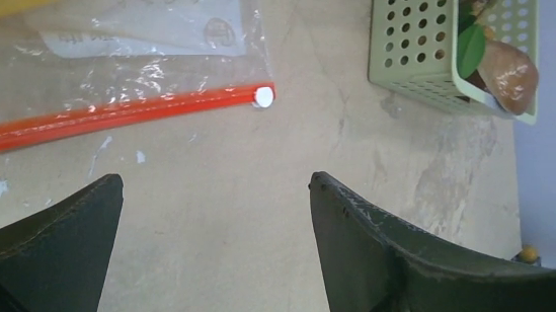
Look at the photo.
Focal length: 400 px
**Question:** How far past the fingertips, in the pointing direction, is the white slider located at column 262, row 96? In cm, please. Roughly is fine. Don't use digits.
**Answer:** twelve centimetres

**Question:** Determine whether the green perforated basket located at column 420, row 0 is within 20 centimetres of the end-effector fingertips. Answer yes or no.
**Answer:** no

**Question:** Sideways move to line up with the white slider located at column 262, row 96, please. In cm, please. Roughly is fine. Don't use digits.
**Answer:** three centimetres to the right

